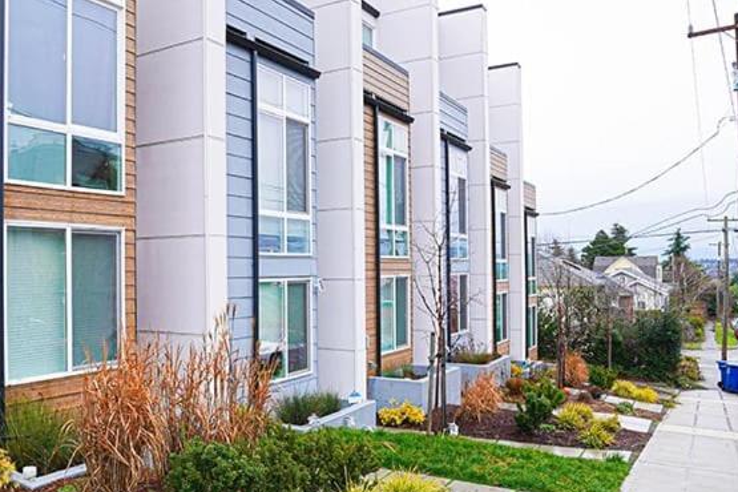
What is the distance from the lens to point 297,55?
10146 millimetres

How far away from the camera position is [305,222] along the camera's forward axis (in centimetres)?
1020

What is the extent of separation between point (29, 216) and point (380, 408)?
24.1 ft

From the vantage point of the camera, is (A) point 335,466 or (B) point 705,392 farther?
(B) point 705,392

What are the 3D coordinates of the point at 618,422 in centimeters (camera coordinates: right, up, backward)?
(401, -289, -1132)

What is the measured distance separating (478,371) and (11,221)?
10862mm

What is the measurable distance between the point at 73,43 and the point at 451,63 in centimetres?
1293

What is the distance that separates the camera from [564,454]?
349 inches

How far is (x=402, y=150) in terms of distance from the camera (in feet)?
44.9

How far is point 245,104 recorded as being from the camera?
873cm

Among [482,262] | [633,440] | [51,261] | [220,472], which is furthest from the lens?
[482,262]

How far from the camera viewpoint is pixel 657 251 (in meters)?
80.8

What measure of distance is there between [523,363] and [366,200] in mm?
8918

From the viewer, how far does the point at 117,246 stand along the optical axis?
6.70 meters

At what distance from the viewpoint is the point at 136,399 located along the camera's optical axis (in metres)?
4.40

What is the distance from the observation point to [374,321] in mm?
12198

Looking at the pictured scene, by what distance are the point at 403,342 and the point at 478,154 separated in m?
6.30

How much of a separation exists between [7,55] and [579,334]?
1916 centimetres

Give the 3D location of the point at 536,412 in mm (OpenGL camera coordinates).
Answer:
(2435, -2491, -10132)

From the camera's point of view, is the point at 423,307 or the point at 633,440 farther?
the point at 423,307

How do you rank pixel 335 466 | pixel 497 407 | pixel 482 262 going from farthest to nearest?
pixel 482 262 > pixel 497 407 > pixel 335 466

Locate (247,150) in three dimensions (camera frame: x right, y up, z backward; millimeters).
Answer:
(-1650, 1280, -8714)
